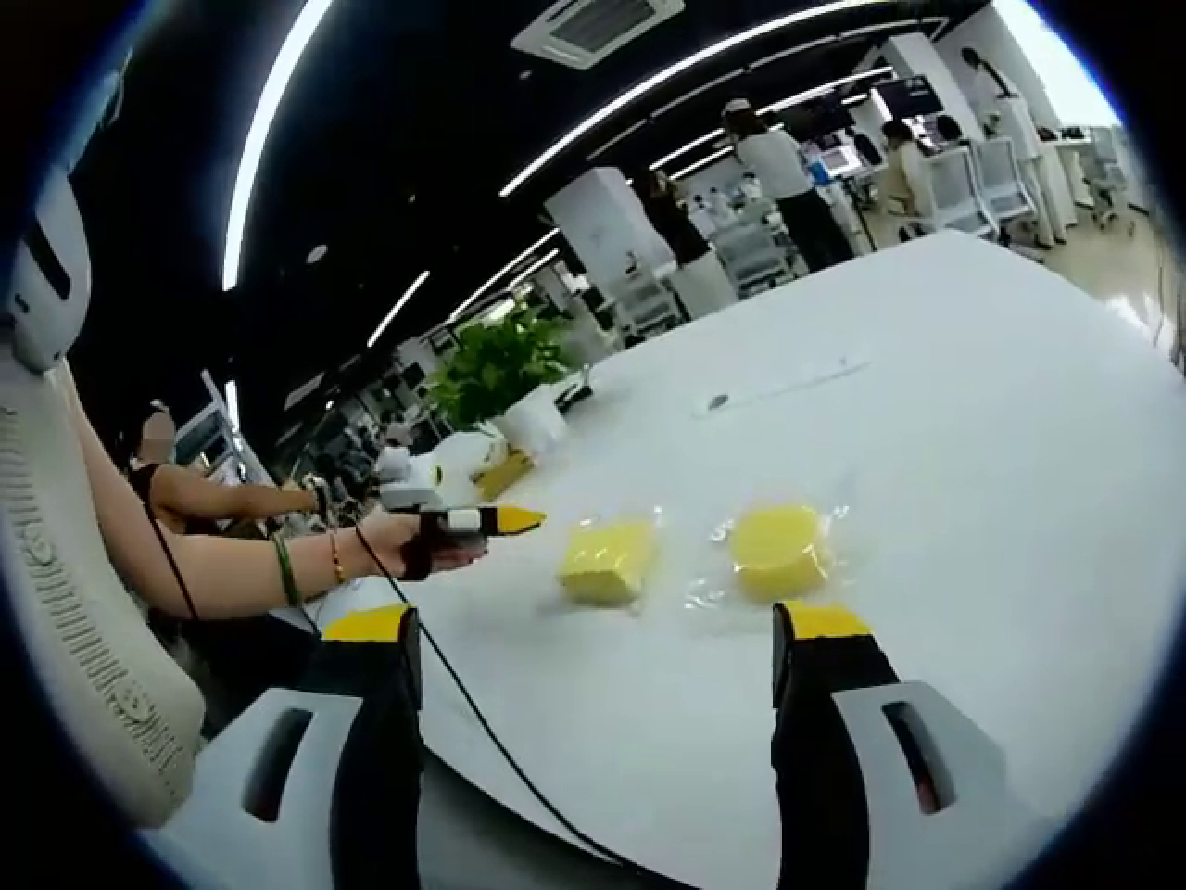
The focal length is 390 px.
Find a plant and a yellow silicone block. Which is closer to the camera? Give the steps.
Plant: at (508, 356), depth ≈ 81.5 cm
Yellow silicone block: at (775, 542), depth ≈ 27.1 cm
Depths: 27.1 < 81.5
Closer to the camera: yellow silicone block
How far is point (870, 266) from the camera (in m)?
0.709
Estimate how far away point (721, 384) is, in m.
0.655
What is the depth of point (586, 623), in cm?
36.3
